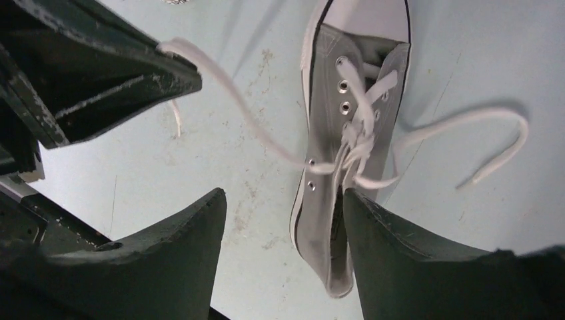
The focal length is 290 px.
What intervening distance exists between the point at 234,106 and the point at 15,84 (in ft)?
0.627

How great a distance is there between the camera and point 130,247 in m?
0.078

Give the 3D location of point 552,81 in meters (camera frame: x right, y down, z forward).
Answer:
(0.232, -0.069, 0.247)

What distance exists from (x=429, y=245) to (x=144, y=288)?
0.232 feet

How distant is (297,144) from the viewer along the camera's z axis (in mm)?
286

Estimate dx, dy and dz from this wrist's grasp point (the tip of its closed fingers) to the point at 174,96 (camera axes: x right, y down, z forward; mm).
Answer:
(-66, -57, 23)

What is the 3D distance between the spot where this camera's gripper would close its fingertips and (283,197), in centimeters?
14.6

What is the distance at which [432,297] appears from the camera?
59 mm

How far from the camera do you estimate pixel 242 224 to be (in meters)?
0.305

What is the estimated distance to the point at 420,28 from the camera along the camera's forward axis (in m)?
0.257

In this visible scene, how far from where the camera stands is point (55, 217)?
0.338 meters

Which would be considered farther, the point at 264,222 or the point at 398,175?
the point at 264,222

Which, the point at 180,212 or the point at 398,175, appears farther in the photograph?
the point at 398,175

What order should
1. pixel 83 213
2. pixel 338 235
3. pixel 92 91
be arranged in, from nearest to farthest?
1. pixel 92 91
2. pixel 338 235
3. pixel 83 213

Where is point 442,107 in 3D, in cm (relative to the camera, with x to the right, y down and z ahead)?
(14.5, -4.9, 26.2)

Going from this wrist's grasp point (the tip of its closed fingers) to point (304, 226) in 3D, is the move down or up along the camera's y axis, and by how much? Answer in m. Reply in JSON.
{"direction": "down", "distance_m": 0.036}

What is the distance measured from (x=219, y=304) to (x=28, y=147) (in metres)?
0.261

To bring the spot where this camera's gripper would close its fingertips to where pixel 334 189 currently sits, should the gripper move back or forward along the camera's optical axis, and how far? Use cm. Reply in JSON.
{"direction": "forward", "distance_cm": 6.1}

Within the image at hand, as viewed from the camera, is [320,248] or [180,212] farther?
[320,248]

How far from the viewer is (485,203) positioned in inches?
10.50

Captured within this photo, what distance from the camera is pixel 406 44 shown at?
0.742ft

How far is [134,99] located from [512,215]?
32.5cm

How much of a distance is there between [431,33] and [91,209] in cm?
40.2

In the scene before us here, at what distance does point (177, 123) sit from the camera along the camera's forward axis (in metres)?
0.301

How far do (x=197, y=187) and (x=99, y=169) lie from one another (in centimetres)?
11.9

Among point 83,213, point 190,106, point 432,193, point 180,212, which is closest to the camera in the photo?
point 180,212

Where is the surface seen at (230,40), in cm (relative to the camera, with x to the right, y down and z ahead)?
(-5.4, -11.9, 28.2)
